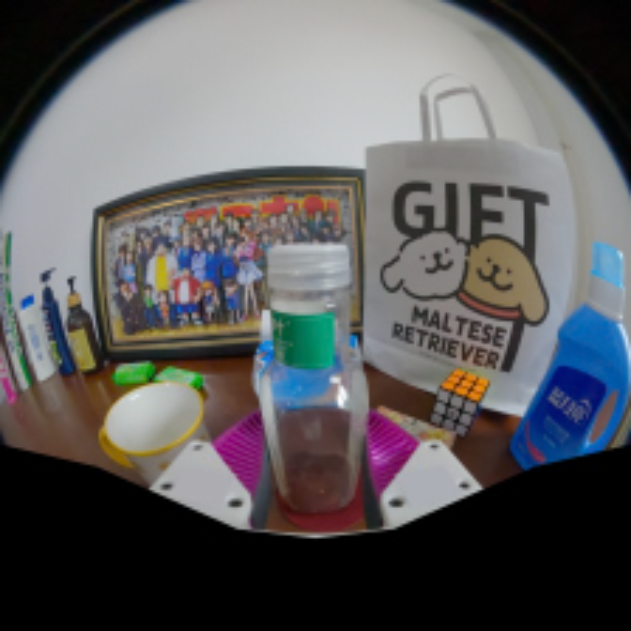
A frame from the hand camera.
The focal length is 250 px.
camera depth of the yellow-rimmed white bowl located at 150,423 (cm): 18.3
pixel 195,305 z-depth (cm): 41.5
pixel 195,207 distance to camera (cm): 39.1
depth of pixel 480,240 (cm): 22.4
